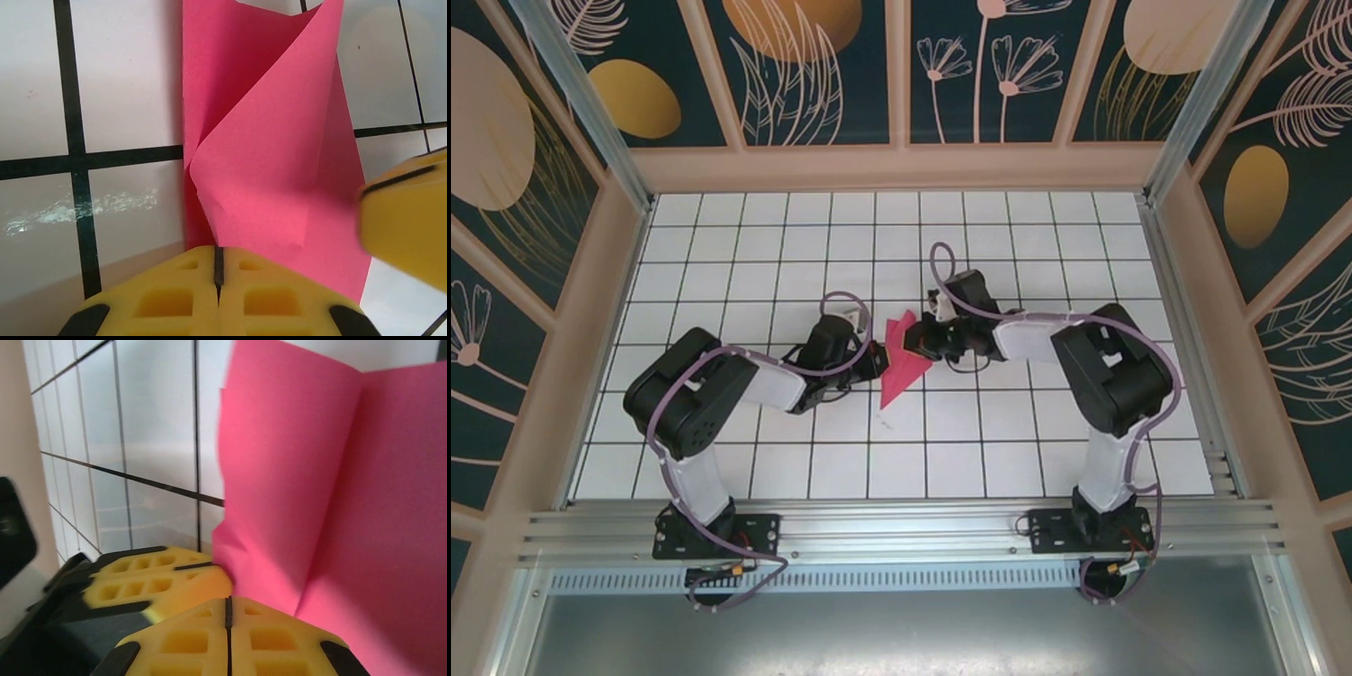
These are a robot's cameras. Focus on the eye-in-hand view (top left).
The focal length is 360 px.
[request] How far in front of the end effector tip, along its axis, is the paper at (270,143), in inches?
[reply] 1.2 inches.
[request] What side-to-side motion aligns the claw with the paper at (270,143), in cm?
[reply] Right: 1.6 centimeters.
